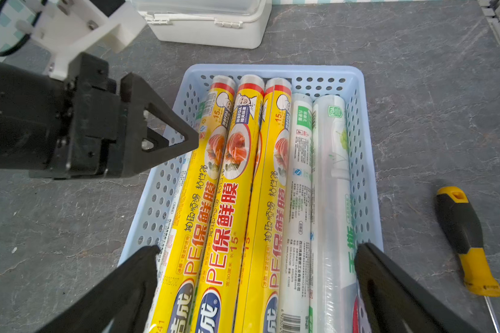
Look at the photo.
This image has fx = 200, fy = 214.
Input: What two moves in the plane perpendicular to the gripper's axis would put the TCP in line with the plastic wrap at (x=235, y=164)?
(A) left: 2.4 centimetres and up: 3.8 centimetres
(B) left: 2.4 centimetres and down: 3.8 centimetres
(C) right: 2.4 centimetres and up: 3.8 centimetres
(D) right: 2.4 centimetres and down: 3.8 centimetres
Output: B
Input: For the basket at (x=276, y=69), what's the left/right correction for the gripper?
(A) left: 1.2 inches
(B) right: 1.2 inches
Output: B
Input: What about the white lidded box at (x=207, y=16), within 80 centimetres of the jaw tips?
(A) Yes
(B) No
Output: A
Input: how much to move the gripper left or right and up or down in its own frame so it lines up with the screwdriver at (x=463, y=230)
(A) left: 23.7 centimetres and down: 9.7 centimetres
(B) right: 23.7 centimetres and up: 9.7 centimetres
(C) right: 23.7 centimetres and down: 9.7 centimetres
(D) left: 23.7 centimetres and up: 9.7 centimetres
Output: C
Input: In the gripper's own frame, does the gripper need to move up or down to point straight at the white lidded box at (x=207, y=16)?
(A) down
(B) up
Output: B
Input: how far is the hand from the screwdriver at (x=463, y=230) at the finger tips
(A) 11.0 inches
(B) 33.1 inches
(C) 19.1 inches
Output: A
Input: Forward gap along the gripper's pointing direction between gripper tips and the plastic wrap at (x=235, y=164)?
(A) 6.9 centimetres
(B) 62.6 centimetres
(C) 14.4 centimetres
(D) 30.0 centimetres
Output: C
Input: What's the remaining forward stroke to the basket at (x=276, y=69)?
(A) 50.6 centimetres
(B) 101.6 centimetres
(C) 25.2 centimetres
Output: C
